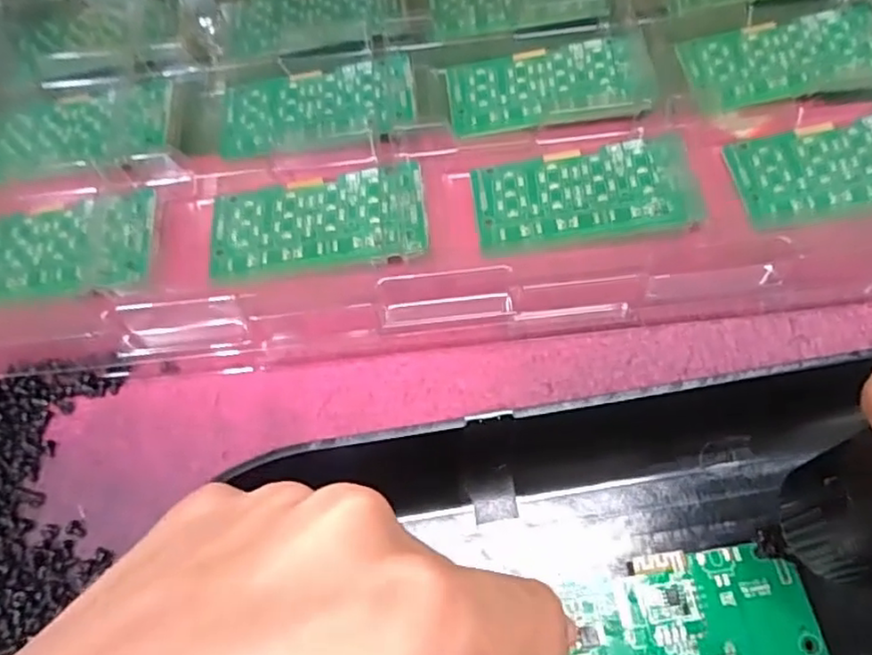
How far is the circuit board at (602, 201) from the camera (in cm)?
28.3
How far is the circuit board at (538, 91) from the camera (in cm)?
31.6
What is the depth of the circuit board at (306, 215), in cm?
28.4
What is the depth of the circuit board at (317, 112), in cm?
31.5
